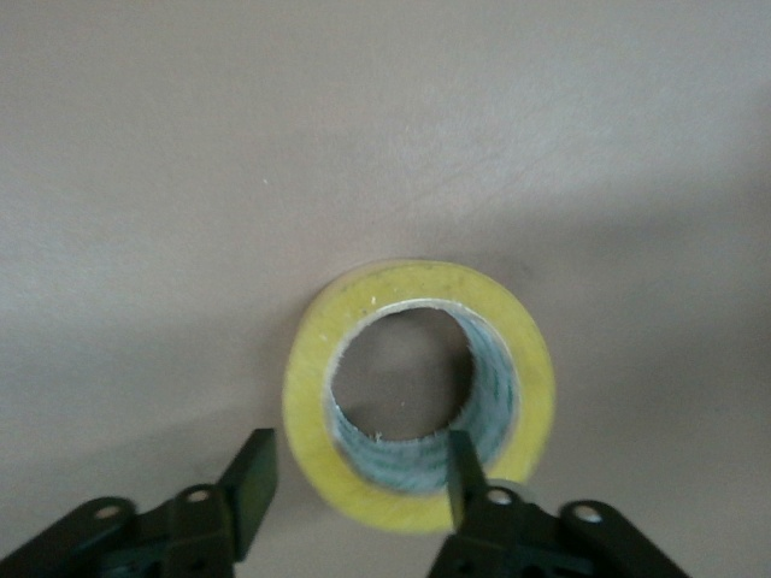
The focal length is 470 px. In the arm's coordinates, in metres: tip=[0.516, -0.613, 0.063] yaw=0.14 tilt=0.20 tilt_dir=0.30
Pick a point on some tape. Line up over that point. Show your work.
Tape: at (387, 484)
Where the gripper would land: (354, 452)
Error right in the image: about 0.013 m
Error up in the image: about -0.014 m
Image right, in the arm's axes = (cos(yaw), sin(yaw)) = (cos(0.14), sin(0.14)) = (0.990, 0.140)
Image up, in the arm's axes = (-sin(yaw), cos(yaw)) = (-0.140, 0.990)
Move = error right * image right + error up * image up = 0.013 * (0.990, 0.140) + (-0.014) * (-0.140, 0.990) = (0.015, -0.012) m
Target = tip + move = (0.516, -0.613) + (0.015, -0.012) = (0.531, -0.625) m
Distance to move = sqrt(0.015^2 + (-0.012)^2) = 0.019 m
Lined up already (within 0.02 m)? 0.019 < 0.02, so yes
